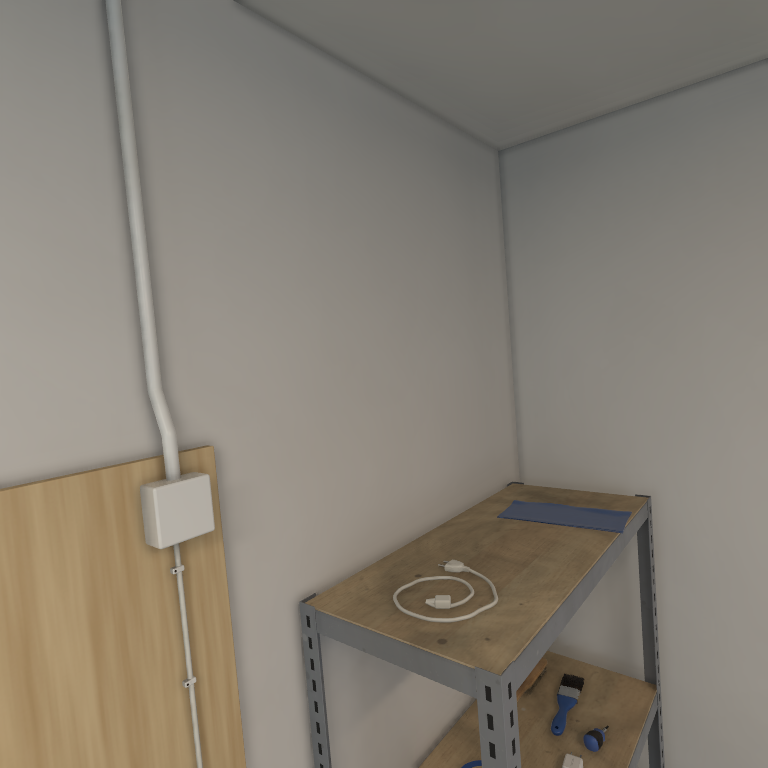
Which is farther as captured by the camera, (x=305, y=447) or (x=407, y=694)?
(x=407, y=694)

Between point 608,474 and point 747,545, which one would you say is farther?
point 608,474

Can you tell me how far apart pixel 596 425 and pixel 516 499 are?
319 millimetres

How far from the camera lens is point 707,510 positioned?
1.279m

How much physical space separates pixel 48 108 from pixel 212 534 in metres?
0.587

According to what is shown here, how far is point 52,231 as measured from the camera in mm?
607

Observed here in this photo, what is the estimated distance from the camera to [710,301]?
1.233 m

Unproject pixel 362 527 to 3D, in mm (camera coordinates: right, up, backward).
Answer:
(-43, -290, -1020)

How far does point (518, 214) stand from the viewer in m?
1.515

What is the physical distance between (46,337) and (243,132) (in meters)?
0.452

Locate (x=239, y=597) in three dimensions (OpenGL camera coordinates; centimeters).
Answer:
(-22.7, -33.5, -79.4)

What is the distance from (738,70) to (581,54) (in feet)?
1.366

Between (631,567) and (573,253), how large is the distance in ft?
2.929

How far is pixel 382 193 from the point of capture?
43.21 inches

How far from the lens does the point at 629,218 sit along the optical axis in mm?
1327

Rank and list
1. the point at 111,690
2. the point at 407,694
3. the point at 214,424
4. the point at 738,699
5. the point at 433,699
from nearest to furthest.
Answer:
the point at 111,690 → the point at 214,424 → the point at 407,694 → the point at 433,699 → the point at 738,699

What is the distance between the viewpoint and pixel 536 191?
58.05 inches

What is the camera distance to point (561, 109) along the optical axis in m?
1.292

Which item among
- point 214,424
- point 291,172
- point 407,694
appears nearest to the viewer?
point 214,424

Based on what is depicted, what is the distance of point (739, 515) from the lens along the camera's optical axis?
1238 mm

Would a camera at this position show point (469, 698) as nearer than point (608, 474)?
Yes

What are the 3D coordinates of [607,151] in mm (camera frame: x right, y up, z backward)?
(595, 618, -1345)

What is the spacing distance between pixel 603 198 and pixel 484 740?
4.198 ft
